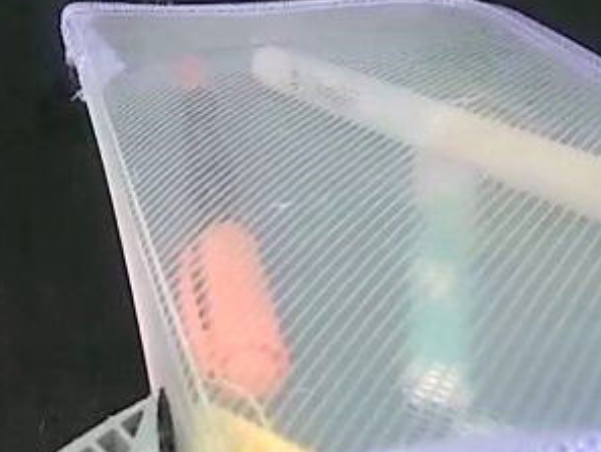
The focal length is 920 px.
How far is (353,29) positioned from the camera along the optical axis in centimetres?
27.2

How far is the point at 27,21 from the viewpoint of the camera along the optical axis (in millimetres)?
262

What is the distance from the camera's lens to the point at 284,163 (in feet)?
0.74

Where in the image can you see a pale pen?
(498,159)

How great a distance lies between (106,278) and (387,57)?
0.337 ft

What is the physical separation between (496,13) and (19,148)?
0.478 feet

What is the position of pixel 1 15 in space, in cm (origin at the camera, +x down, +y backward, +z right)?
(-5.9, -26.1, -8.4)

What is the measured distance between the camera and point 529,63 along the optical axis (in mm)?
270

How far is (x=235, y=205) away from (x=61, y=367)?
9.1cm

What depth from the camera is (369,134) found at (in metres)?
0.24

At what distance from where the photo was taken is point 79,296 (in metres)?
0.27

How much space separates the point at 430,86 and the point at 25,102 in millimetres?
114

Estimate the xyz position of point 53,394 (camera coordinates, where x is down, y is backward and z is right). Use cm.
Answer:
(4.9, -26.5, -7.2)

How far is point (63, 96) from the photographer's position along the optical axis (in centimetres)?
26.3

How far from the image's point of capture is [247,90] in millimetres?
249
